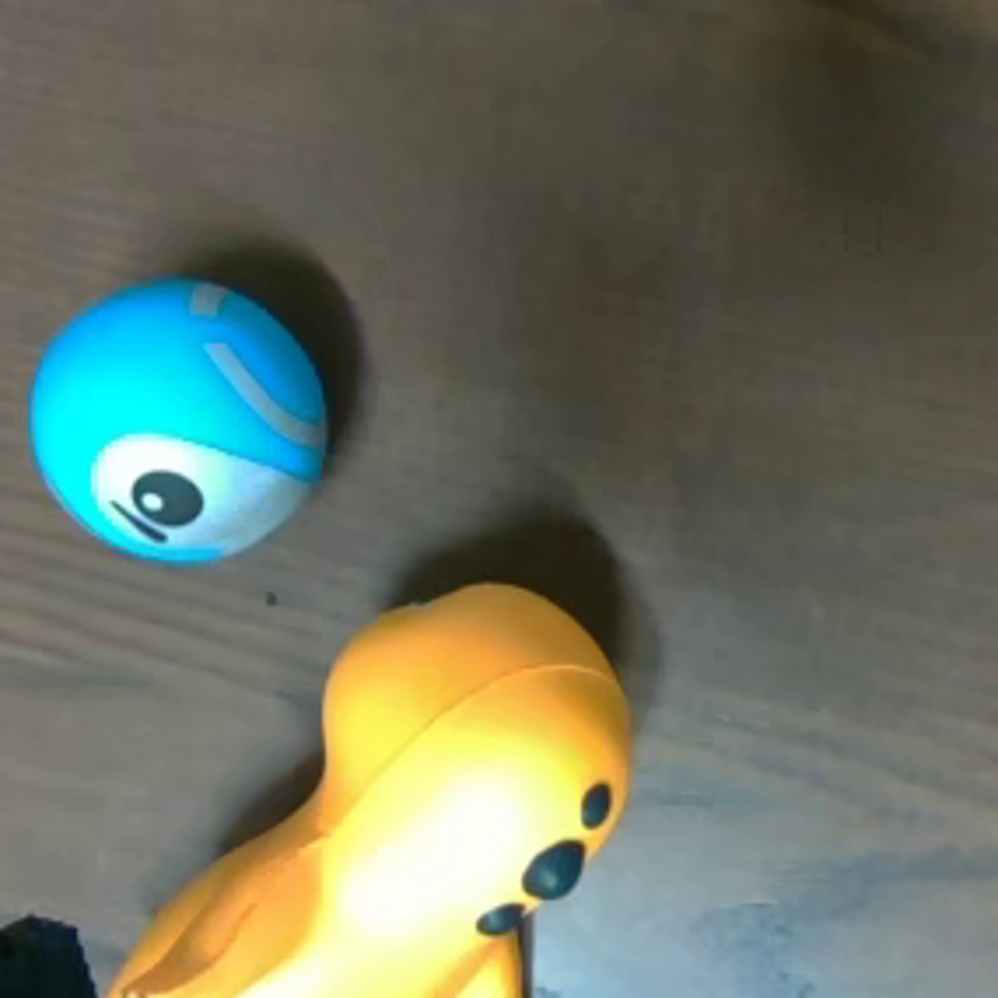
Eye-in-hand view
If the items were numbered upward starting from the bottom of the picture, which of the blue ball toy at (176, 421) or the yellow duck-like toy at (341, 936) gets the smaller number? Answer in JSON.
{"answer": "the yellow duck-like toy"}
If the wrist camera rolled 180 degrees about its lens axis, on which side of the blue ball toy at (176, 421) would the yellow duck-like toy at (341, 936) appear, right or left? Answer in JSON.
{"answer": "left"}
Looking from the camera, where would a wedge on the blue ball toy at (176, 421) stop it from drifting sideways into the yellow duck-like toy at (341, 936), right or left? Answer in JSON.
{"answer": "right"}
